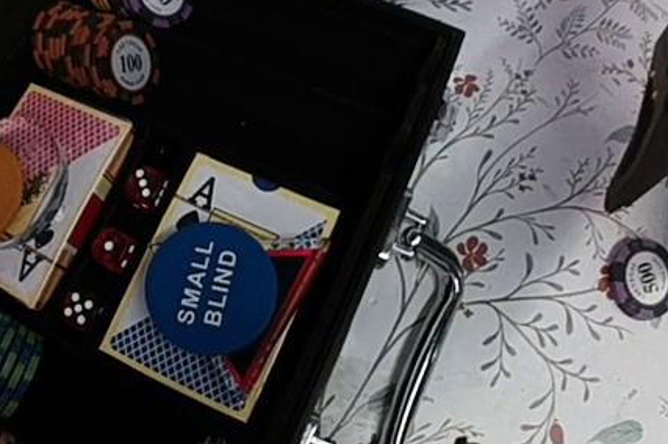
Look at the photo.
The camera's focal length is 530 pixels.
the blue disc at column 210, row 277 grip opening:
1.9 inches
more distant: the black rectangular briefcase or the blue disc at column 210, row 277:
the black rectangular briefcase
